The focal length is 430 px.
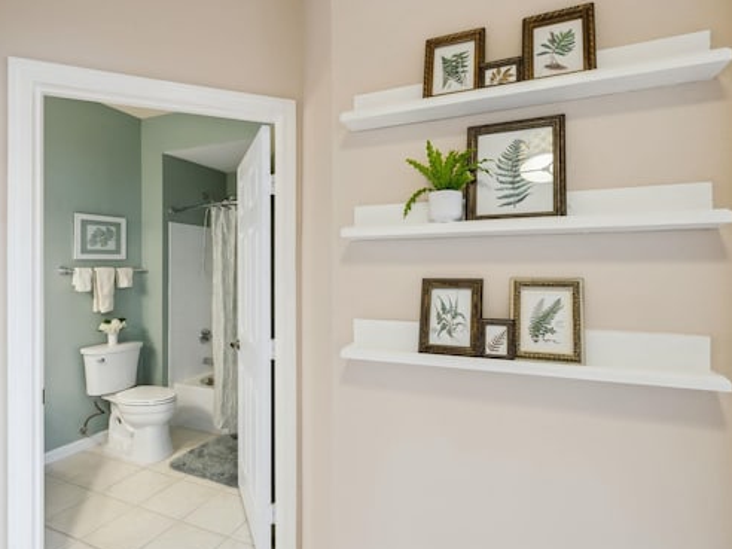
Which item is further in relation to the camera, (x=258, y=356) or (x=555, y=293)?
(x=258, y=356)

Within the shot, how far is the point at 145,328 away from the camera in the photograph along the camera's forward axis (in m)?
3.67

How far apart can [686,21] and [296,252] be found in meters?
1.39

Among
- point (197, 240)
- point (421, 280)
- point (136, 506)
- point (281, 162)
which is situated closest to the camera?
point (421, 280)

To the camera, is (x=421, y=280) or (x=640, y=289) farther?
(x=421, y=280)

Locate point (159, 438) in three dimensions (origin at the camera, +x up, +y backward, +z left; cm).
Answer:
(-120, -305, 152)

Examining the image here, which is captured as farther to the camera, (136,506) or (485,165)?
(136,506)

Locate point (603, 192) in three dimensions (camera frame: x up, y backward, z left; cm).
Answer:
(22, -121, -64)

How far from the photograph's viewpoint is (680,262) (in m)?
1.16

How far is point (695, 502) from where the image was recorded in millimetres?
1150

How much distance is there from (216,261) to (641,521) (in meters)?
3.42

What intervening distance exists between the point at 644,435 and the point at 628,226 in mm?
559

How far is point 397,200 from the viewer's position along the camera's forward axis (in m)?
1.43

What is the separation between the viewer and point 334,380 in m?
1.53

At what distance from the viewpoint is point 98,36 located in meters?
1.50

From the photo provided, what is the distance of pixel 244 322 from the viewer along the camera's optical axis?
7.30 ft

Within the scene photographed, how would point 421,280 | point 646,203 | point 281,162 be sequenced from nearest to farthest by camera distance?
point 646,203, point 421,280, point 281,162

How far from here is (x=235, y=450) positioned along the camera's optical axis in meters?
3.23

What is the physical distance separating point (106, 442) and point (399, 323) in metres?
3.14

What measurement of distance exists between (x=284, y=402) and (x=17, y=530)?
0.98m

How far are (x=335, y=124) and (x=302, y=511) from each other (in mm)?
1546

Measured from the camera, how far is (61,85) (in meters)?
1.44

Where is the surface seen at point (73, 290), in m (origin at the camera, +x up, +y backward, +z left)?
(-0.12, -3.11, 2.21)
